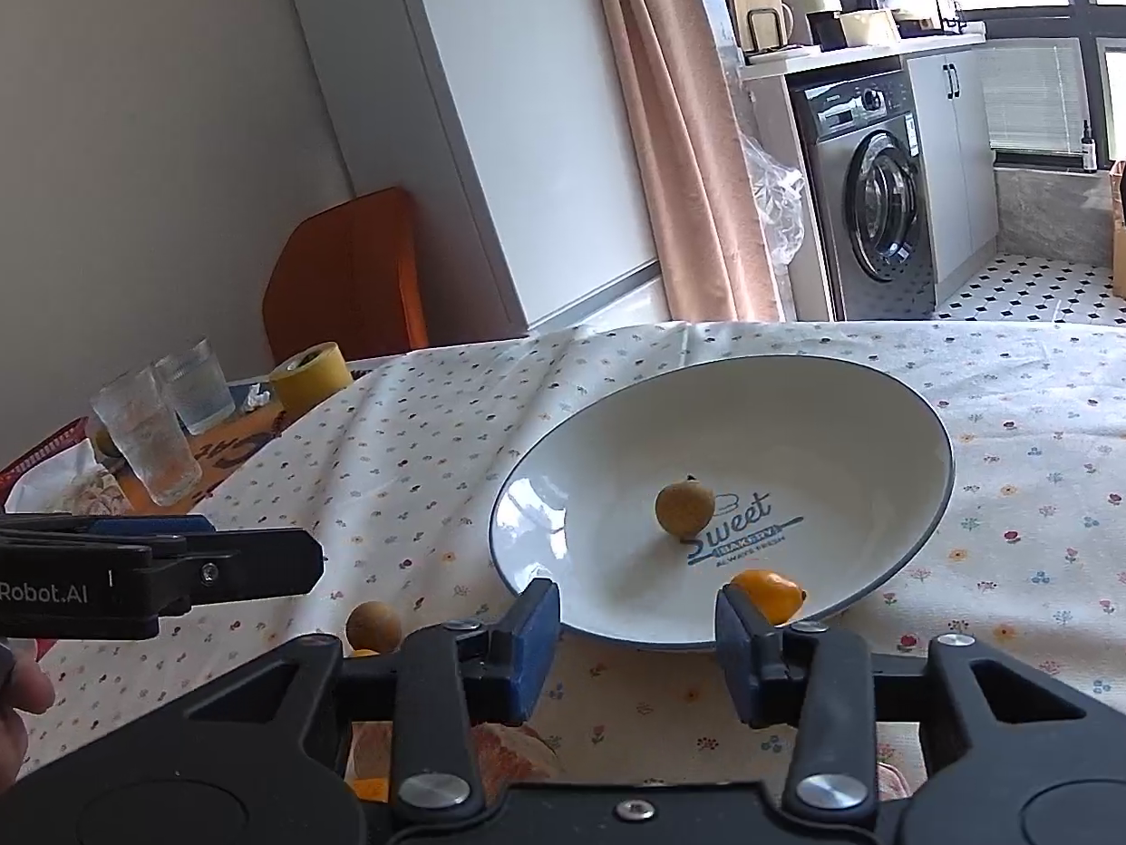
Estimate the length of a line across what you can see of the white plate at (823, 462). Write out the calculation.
Actual span ≈ 20.0 cm
Opposite edges: (494, 560), (948, 441)
Span in pixels = sqrt((948 - 494)^2 + (560 - 441)^2) = 469 px
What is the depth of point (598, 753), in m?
0.223
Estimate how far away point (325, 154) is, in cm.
131.8
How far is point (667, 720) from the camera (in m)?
0.230
